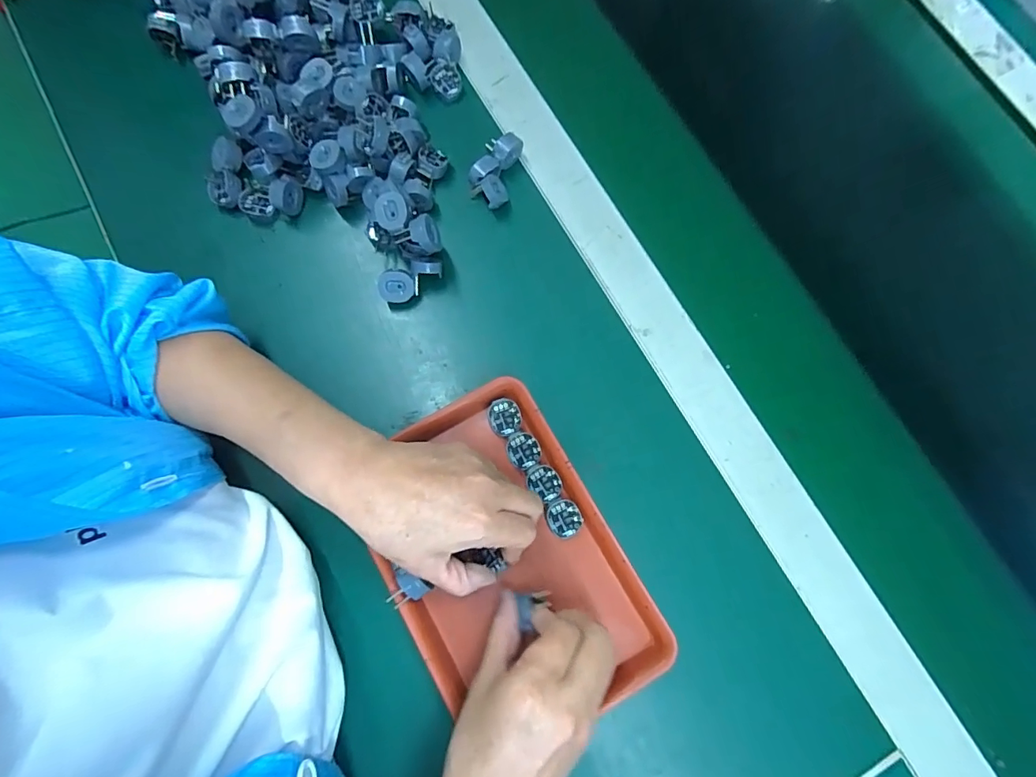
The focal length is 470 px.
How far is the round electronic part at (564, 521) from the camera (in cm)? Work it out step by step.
Opposite edges: (564, 498), (564, 539)
Real size ≈ 3.1 cm
Size in the image = 539 - 498 = 41 px
Depth = focal length * real size / size in the image = 470 * 3.1 / 41 = 35.5 cm
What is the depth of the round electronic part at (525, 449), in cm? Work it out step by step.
Opposite edges: (524, 431), (524, 472)
Real size ≈ 3.2 cm
Size in the image = 472 - 431 = 41 px
Depth = focal length * real size / size in the image = 470 * 3.2 / 41 = 36.7 cm
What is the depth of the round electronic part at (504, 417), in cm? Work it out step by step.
Opposite edges: (504, 397), (504, 438)
Real size ≈ 3.2 cm
Size in the image = 438 - 397 = 41 px
Depth = focal length * real size / size in the image = 470 * 3.2 / 41 = 36.7 cm
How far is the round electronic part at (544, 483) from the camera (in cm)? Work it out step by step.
Opposite edges: (544, 463), (544, 503)
Real size ≈ 3.0 cm
Size in the image = 503 - 463 = 40 px
Depth = focal length * real size / size in the image = 470 * 3.0 / 40 = 35.2 cm
